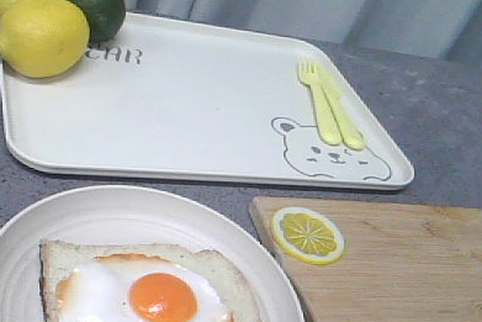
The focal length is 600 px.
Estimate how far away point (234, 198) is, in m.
0.487
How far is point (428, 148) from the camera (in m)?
0.635
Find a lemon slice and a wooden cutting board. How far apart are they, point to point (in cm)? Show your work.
Lemon slice: at (302, 231), depth ≈ 45.4 cm
Wooden cutting board: at (437, 295), depth ≈ 44.8 cm
Difference across the image ≈ 10.8 cm
Depth difference = 45.4 - 44.8 = 0.6 cm
Total distance = √(difference across the image² + depth difference²) = √(10.8² + 0.6²) = 10.8 cm
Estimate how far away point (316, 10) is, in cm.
75.9
